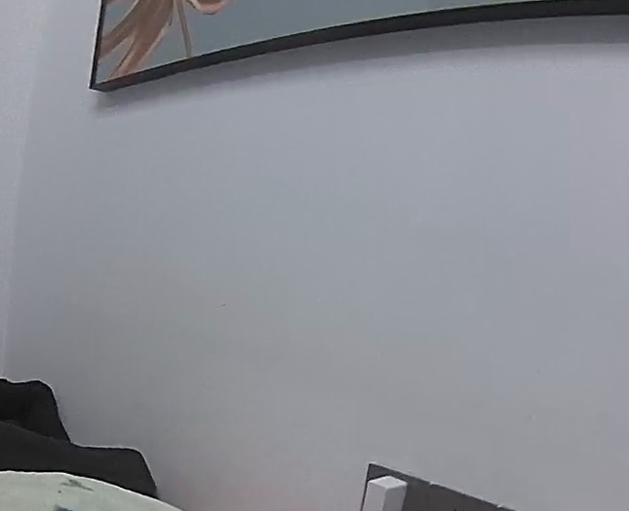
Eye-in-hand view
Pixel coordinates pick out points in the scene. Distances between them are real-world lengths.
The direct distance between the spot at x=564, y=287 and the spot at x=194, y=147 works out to 59.4 cm.
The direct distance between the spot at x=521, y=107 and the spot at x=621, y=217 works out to 16.1 cm.
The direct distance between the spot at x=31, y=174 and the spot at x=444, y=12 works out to 94.3 cm.
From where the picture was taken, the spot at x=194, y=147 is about 107.3 cm away.
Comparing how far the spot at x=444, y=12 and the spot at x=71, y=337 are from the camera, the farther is the spot at x=71, y=337.
